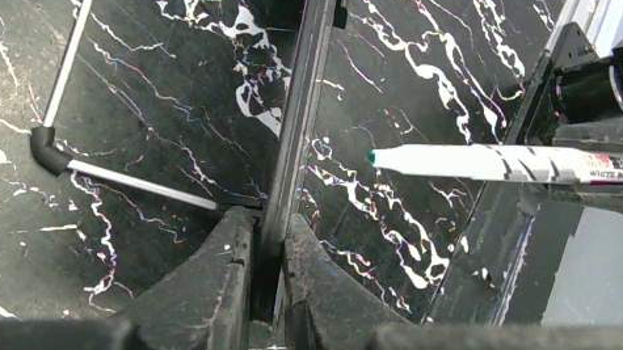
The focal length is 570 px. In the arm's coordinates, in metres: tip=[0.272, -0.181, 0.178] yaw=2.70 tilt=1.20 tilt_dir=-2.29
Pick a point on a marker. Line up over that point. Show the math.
Marker: at (499, 163)
Where the gripper would land: (75, 252)
Gap right in the image ≈ 0.053 m
Gap up in the image ≈ 0.016 m
Image right, in the arm's axes = (cos(yaw), sin(yaw)) = (cos(2.70), sin(2.70)) = (-0.904, 0.427)
Image up, in the arm's axes = (-sin(yaw), cos(yaw)) = (-0.427, -0.904)
Move = gap right * image right + gap up * image up = 0.053 * (-0.904, 0.427) + 0.016 * (-0.427, -0.904) = (-0.055, 0.008) m
New position = tip + move = (0.272, -0.181) + (-0.055, 0.008) = (0.217, -0.173) m
Length of the move = sqrt((-0.055)^2 + 0.008^2) = 0.056 m
Lined up to begin with (within 0.02 m)? 0.056 >= 0.02, so no
